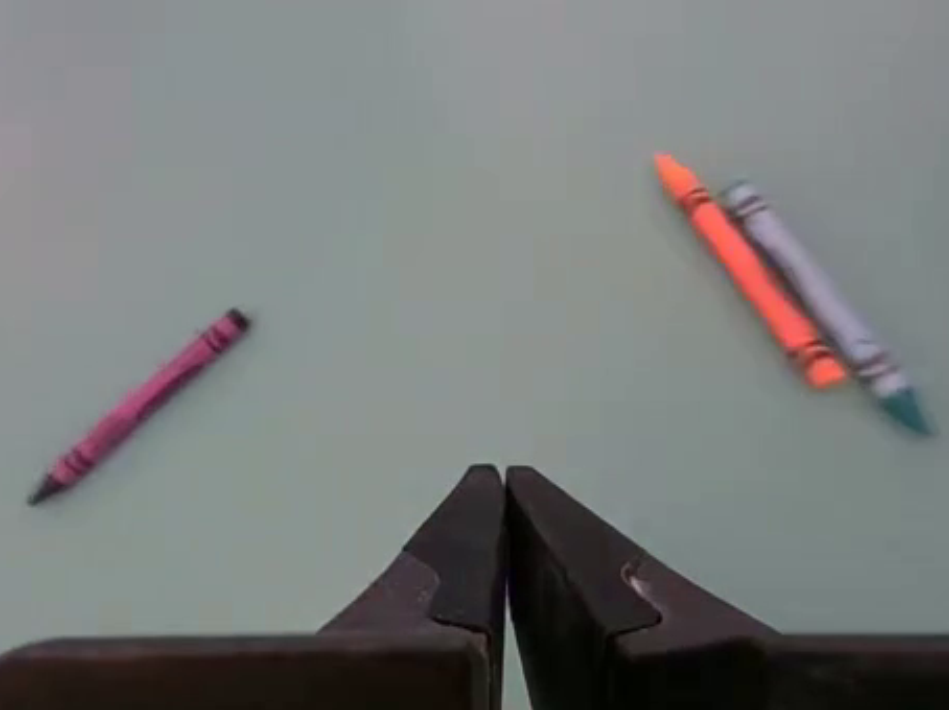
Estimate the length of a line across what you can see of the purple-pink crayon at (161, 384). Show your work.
Physical span ≈ 9.8 cm
Edges: (29, 503), (241, 314)
Span in pixels = √((241 - 29)² + (503 - 314)²) = 284 px
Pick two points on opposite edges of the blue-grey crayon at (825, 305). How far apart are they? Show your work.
Physical span ≈ 9.7 cm
Edges: (730, 186), (927, 433)
Span in pixels = √((927 - 730)² + (433 - 186)²) = 316 px
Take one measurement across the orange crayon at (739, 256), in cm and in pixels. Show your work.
Physical span ≈ 9.7 cm
Edges: (665, 155), (832, 384)
Span in pixels = √((832 - 665)² + (384 - 155)²) = 283 px
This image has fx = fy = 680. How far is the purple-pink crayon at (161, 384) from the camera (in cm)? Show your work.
Depth = focal length × physical span / span in pixels = 680 × 9.8 / 284 = 23.5 cm
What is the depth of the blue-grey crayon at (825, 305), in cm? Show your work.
Depth = focal length × physical span / span in pixels = 680 × 9.7 / 316 = 20.9 cm
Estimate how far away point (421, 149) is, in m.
0.275
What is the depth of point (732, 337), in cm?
21.8
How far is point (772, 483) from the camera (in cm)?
19.7
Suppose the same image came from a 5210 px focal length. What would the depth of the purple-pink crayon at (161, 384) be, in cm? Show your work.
Depth = focal length × physical span / span in pixels = 5210 × 9.8 / 284 = 179.8 cm
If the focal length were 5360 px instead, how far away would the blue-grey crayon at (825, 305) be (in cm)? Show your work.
Depth = focal length × physical span / span in pixels = 5360 × 9.7 / 316 = 164.5 cm
